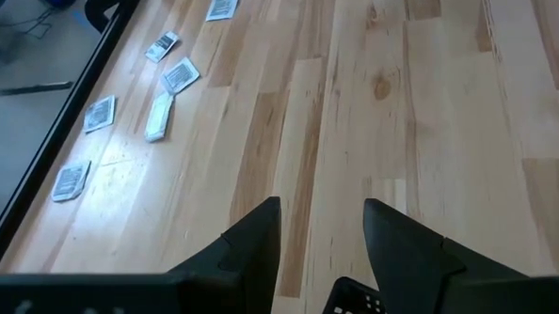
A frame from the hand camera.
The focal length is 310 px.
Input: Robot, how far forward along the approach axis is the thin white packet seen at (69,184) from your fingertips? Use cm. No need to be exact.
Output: 28 cm forward.
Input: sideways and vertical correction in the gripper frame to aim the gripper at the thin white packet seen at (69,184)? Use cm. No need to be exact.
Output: Move 32 cm to the left and 11 cm down.
